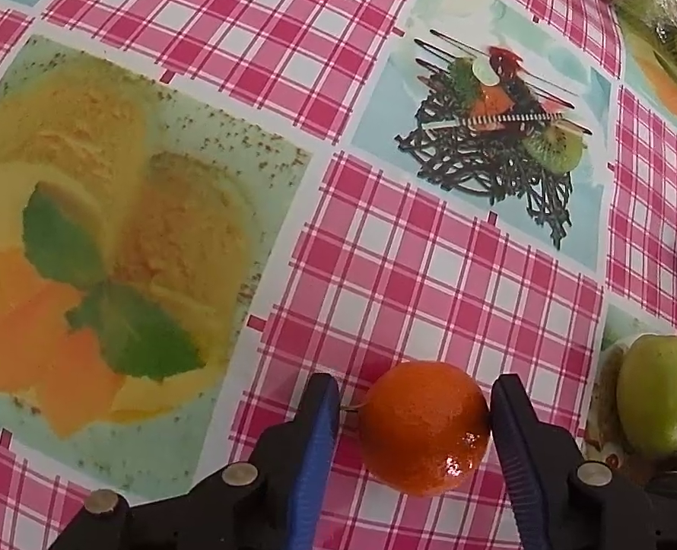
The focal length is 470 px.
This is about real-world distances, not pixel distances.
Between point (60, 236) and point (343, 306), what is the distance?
87 mm

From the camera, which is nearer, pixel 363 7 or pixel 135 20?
pixel 135 20

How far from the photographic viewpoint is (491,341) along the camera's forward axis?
15.2 cm

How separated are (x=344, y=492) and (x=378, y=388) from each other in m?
0.04

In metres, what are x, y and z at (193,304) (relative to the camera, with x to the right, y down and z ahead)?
(-0.041, 0.008, 0.126)

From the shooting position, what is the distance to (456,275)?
0.15 metres

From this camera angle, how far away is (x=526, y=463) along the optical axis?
0.269 feet

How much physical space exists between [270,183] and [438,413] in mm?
82

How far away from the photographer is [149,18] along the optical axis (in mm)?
137

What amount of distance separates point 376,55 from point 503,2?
0.09 metres

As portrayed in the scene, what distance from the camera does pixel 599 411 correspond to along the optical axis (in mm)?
160

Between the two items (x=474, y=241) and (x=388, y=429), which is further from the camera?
(x=474, y=241)

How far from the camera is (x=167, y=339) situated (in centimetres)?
12.2

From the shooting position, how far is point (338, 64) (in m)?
0.15

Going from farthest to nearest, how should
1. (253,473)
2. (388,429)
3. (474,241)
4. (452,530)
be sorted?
(474,241) → (452,530) → (388,429) → (253,473)

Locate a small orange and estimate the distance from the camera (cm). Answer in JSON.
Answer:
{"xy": [424, 428], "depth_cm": 10.9}

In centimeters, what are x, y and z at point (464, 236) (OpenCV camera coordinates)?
(4.3, -1.3, 15.6)

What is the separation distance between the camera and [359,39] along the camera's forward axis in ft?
0.53
